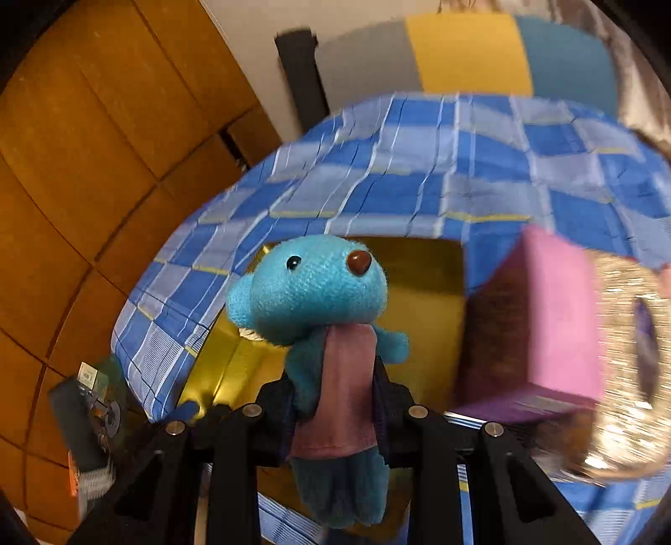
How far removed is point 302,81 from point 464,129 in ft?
2.582

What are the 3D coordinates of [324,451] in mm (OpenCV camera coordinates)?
(-3, 60, 85)

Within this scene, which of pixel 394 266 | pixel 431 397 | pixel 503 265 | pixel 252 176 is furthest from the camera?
pixel 252 176

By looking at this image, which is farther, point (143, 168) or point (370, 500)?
point (143, 168)

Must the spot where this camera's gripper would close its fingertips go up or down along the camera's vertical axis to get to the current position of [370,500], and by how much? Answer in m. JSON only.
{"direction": "down", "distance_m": 0.053}

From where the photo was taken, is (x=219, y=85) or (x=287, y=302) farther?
(x=219, y=85)

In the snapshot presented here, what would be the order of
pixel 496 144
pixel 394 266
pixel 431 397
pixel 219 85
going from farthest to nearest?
1. pixel 219 85
2. pixel 496 144
3. pixel 394 266
4. pixel 431 397

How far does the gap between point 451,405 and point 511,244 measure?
217 millimetres

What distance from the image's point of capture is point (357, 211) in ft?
1.342

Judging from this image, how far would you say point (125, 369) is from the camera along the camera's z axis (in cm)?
43.9

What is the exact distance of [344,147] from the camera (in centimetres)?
54.7

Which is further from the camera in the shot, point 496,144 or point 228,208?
point 228,208

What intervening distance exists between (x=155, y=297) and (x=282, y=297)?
612 mm

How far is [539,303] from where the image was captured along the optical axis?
98 millimetres

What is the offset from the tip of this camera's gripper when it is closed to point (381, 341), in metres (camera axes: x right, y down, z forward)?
(0.024, -0.011, 0.006)

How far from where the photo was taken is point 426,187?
380 mm

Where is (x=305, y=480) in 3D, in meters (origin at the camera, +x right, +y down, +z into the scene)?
(-0.013, 0.081, 0.091)

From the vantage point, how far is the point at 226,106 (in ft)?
3.063

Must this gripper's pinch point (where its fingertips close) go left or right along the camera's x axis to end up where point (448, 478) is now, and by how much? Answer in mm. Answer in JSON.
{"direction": "right", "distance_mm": 28}

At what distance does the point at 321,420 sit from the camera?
0.091m

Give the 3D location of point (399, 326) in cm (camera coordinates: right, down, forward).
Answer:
(7.0, 3.5, 26.7)

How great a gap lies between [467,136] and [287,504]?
25.59 inches

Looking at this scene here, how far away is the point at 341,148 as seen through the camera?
55.4 centimetres

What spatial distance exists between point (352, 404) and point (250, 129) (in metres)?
1.406

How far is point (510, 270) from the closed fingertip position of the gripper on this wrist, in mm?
128

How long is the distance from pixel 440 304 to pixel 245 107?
54.32 inches

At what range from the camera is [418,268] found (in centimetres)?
29.5
